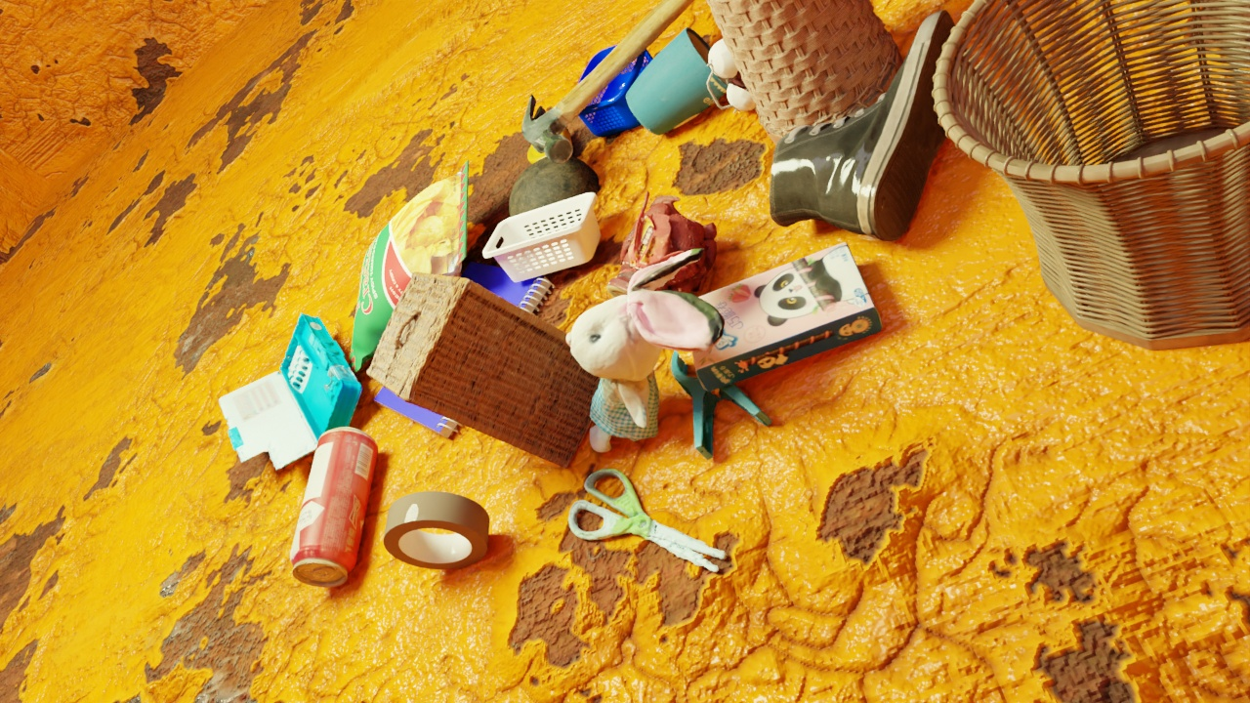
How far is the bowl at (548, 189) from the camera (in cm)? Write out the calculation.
Edge pixels: (508, 200), (597, 175)
Actual size ≈ 11.3 cm
Size in pixels = √((597 − 508)² + (200 − 175)²) = 92 px
Focal length ≈ 900 px
Distance = focal length × actual size / size in pixels = 900 × 11.3 / 92 = 110.5 cm
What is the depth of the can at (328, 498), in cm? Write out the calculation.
Edge pixels: (352, 427), (316, 585)
Actual size ≈ 17.5 cm
Size in pixels = √((352 − 316)² + (585 − 427)²) = 162 px
Distance = focal length × actual size / size in pixels = 900 × 17.5 / 162 = 97.2 cm
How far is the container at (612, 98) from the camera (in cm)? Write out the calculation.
Edge pixels: (613, 46), (613, 135)
Actual size ≈ 11.1 cm
Size in pixels = 135 − 46 = 89 px
Distance = focal length × actual size / size in pixels = 900 × 11.1 / 89 = 112.2 cm
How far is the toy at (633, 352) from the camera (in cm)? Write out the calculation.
Edge pixels: (701, 249), (593, 449)
Actual size ≈ 19.5 cm
Size in pixels = √((701 − 593)² + (449 − 249)²) = 227 px
Distance = focal length × actual size / size in pixels = 900 × 19.5 / 227 = 77.3 cm
